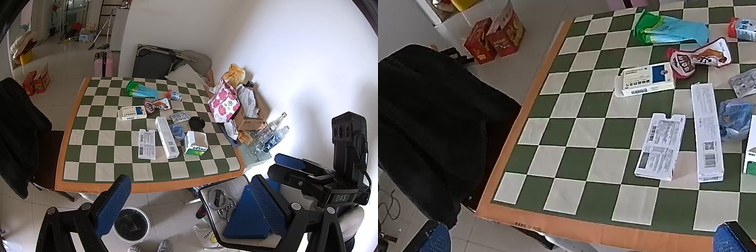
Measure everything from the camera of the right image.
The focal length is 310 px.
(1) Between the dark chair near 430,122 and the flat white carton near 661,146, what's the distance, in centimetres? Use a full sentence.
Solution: In the real scene, the dark chair near 430,122 and the flat white carton near 661,146 are separated by 86.6 centimetres, point to point.
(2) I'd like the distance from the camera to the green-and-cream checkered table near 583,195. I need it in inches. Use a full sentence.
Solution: Relative to the camera, the green-and-cream checkered table near 583,195 sits at a depth of 24.0 inches.
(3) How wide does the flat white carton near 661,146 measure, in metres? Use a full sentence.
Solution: In reality, the flat white carton near 661,146 is 0.072 metres wide.
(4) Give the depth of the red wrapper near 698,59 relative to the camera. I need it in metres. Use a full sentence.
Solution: In this image, the depth of the red wrapper near 698,59 is roughly 0.689 metres.
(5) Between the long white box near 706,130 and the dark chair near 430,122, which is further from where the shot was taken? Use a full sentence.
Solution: Of the dark chair near 430,122 and the long white box near 706,130, the one farther from the camera is the dark chair.
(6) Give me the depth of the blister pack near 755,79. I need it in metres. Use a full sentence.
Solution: The distance between the lens and the blister pack near 755,79 is 0.601 metres.
